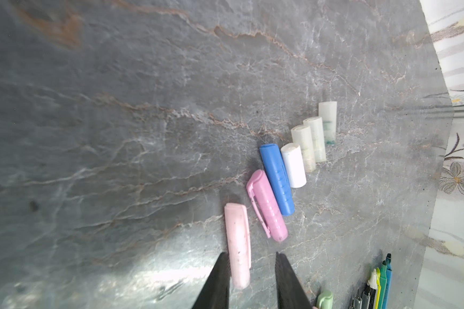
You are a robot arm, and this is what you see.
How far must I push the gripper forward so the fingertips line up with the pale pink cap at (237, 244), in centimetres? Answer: 2.1
